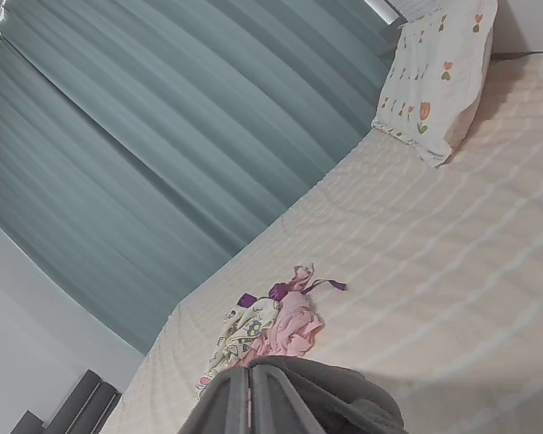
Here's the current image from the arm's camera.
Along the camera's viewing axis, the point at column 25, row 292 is seven feet out.
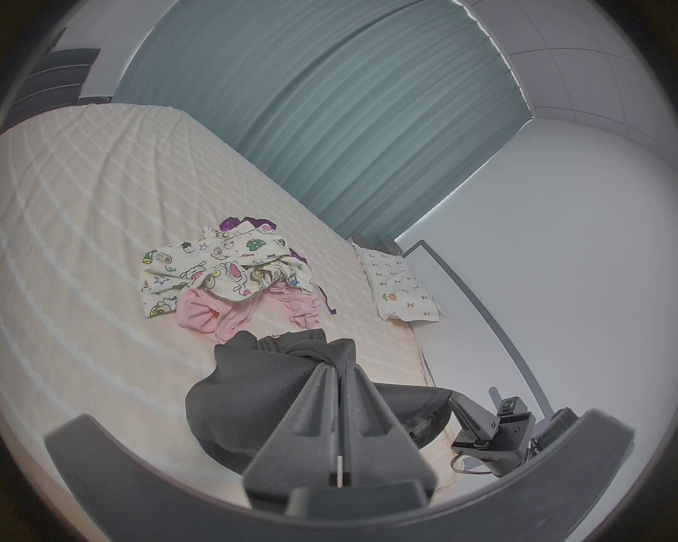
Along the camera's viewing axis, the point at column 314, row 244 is three feet out.
